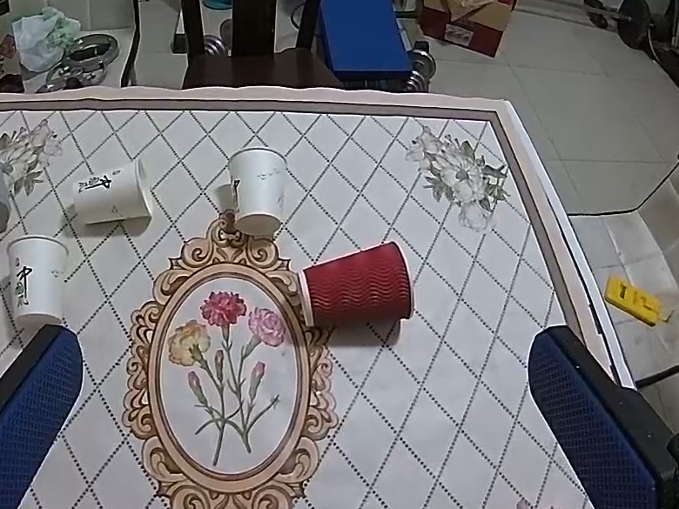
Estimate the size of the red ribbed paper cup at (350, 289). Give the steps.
True span ≈ 11.2 cm
Edges: (301, 299), (409, 278)
Apparent span = √((409 − 301)² + (299 − 278)²) = 110 px
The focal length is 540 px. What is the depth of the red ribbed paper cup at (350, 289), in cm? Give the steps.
Depth = focal length × true span ÷ apparent span = 540 × 11.2 ÷ 110 = 55.0 cm
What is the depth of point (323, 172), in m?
0.728
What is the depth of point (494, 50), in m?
2.259
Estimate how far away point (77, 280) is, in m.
0.578
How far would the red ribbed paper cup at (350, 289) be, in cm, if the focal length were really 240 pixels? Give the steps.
Depth = focal length × true span ÷ apparent span = 240 × 11.2 ÷ 110 = 24.4 cm
